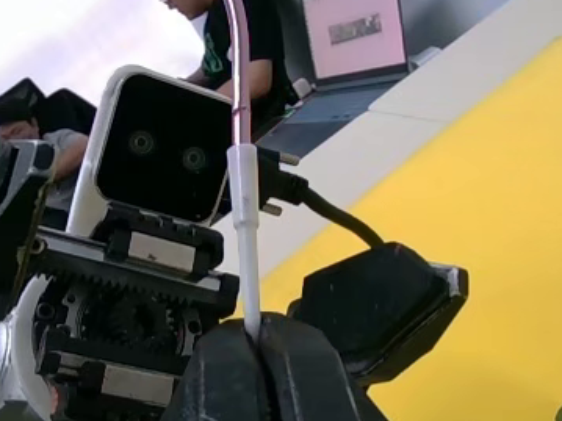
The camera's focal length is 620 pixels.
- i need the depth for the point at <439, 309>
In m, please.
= 0.169
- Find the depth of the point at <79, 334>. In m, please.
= 0.153
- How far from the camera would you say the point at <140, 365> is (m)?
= 0.152
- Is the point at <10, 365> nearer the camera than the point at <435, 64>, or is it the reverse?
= point at <10, 365>
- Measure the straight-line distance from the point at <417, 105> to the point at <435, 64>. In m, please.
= 0.104
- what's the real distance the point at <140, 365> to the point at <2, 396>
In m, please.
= 0.139
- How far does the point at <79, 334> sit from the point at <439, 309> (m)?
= 0.096
